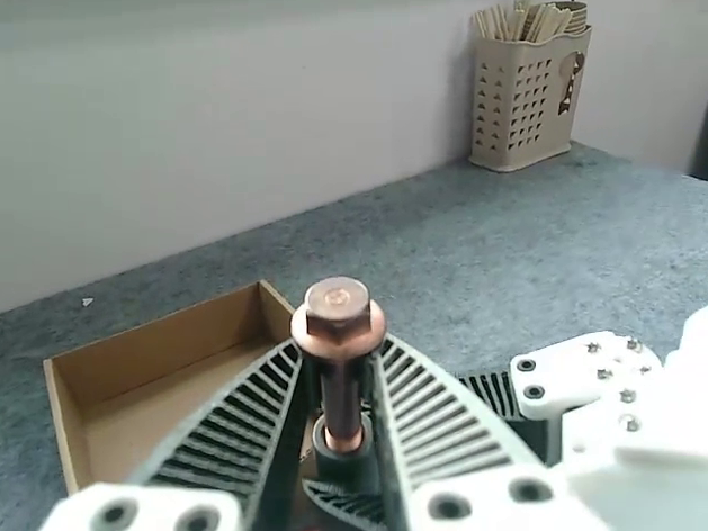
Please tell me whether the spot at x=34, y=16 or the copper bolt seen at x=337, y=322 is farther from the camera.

the spot at x=34, y=16

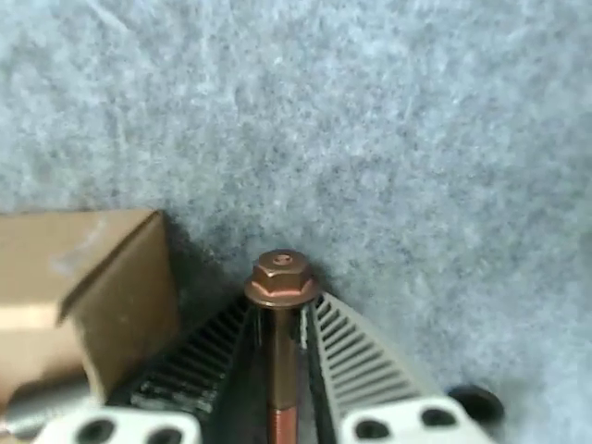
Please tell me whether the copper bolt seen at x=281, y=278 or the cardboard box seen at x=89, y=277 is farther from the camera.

the copper bolt

